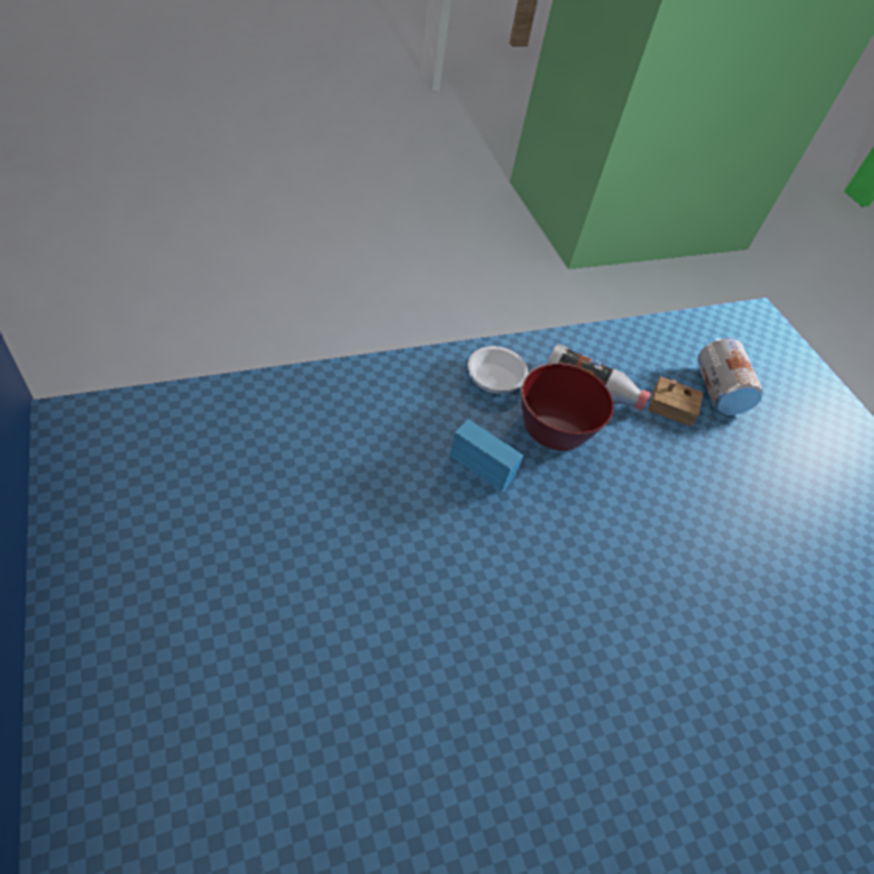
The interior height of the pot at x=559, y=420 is 5.9 cm.
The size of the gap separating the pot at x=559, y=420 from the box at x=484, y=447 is 6.1 cm.
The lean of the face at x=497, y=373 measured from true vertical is 90 deg.
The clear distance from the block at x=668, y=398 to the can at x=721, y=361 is 1.3 cm.
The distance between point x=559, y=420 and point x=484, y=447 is 17.4 cm.
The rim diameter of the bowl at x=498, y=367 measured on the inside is 8.6 cm.
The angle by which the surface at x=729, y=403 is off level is 90 deg.
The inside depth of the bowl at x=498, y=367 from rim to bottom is 2.0 cm.
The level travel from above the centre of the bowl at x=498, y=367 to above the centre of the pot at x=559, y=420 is 12.4 cm.
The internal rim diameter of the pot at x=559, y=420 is 13.4 cm.
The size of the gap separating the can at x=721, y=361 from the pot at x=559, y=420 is 19.5 cm.
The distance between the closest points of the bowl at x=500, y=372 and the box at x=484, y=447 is 9.9 cm.
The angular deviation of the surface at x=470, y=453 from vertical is 1 deg.
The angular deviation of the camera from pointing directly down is 39 deg.
